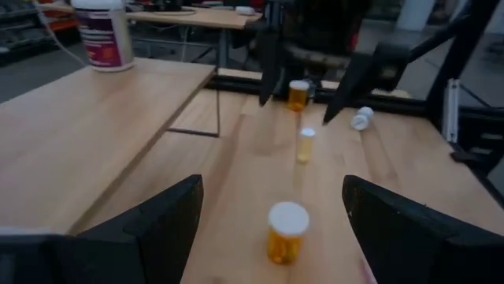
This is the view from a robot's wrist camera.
If this image were projected onto a thin screen and watched from in front of the screen, would the white bottle seen at (100, 14) appear to the left or right of the yellow-orange vial seen at (289, 218)?
(A) left
(B) right
Answer:
A
If the picture were rotated 90 degrees to the right, would the white bottle seen at (100, 14) sit below or above the yellow-orange vial seen at (289, 218)?
(A) above
(B) below
Answer:
A
Using top-left origin pixel coordinates, which of the yellow-orange vial seen at (289, 218) or the white bottle seen at (100, 14) has the maximum vertical coordinate?
(A) the white bottle
(B) the yellow-orange vial
Answer:
B
